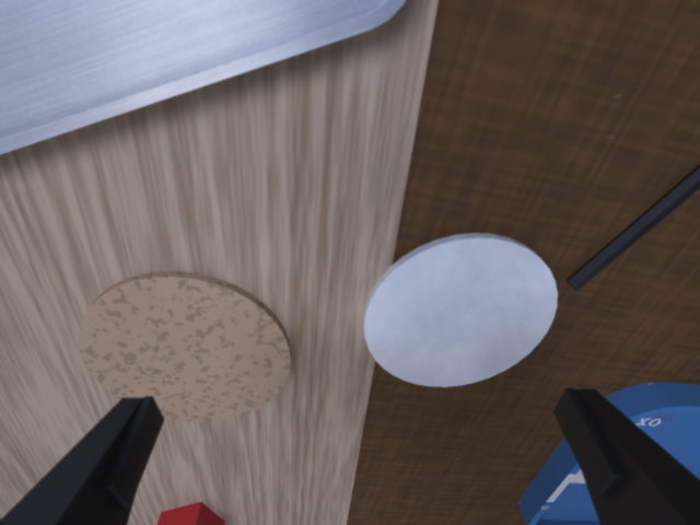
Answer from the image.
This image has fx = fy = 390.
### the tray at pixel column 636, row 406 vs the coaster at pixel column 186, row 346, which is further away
The tray

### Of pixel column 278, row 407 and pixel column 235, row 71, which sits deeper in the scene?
Pixel column 278, row 407

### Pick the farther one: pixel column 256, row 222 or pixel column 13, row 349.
Pixel column 13, row 349

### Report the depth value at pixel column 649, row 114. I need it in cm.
About 13.4 centimetres

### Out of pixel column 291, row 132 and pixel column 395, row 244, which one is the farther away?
Pixel column 395, row 244

